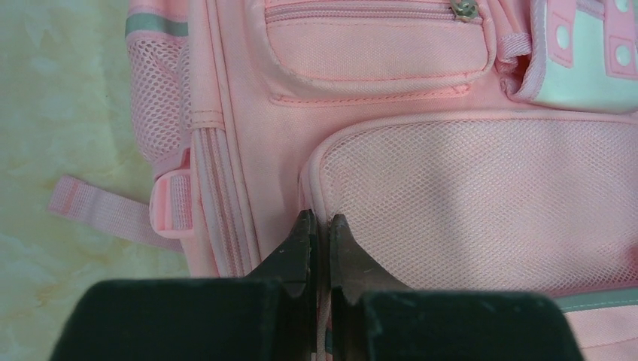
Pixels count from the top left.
Q1. What's the camera's distance to pixel 18,221?
A1. 211mm

Q2. What's the camera's distance to pixel 482,283?
A2. 152mm

Q3. What's the camera's distance to pixel 486,104?
A3. 171mm

Q4. What's the camera's distance to pixel 183,162?
A4. 149mm

Q5. What's the camera's distance to pixel 21,28?
A5. 229mm

Q6. What's the camera's distance to pixel 343,265?
A6. 87mm

